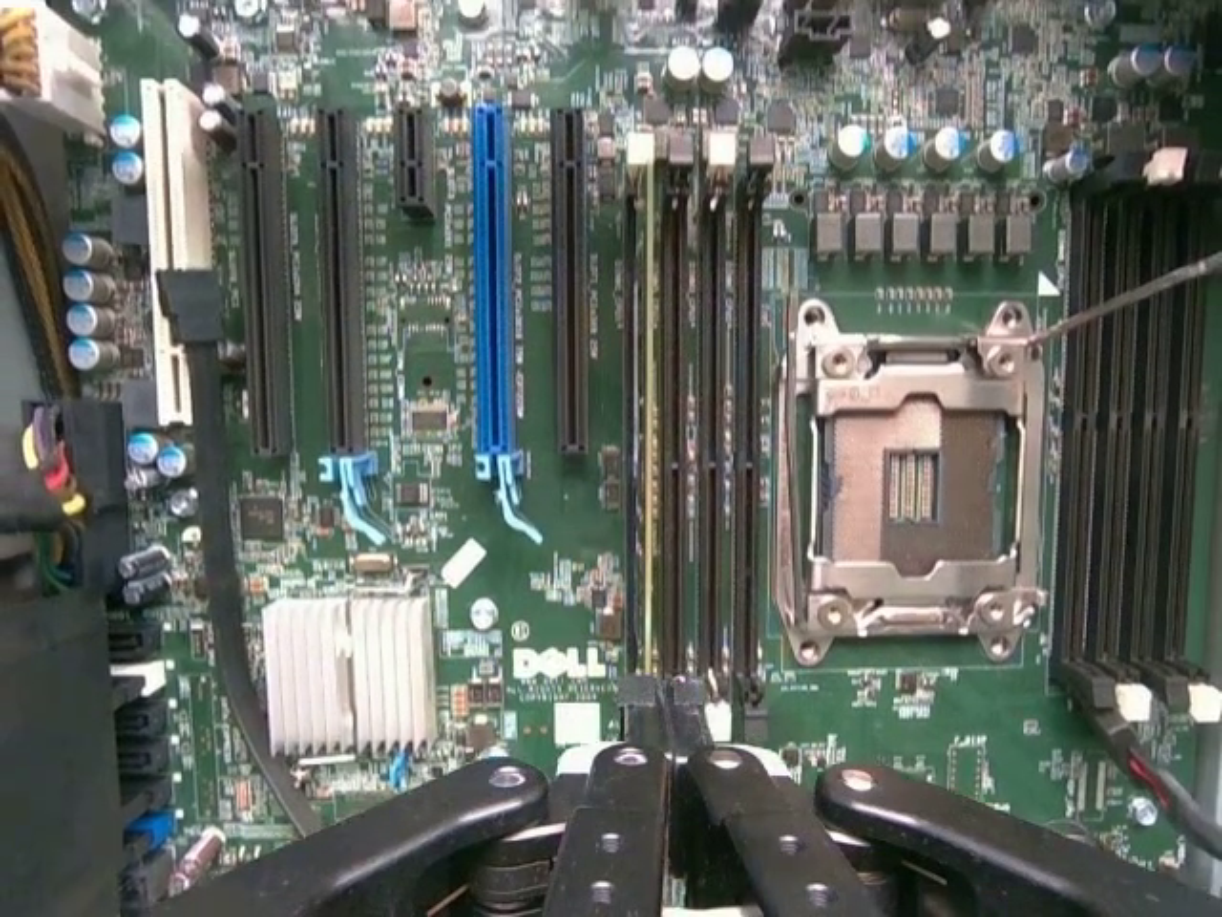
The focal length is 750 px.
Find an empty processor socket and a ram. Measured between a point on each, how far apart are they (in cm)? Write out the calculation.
Empty processor socket: pixel (913, 476), depth ≈ 21.1 cm
Ram: pixel (652, 402), depth ≈ 20.8 cm
Gap across the image ≈ 7.7 cm
Depth gap = 21.1 − 20.8 = 0.3 cm
Distance = √(gap across the image² + depth gap²) = √(7.7² + 0.3²) = 7.7 cm
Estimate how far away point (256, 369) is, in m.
0.200
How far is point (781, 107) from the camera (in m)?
0.203
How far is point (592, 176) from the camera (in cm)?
20.4
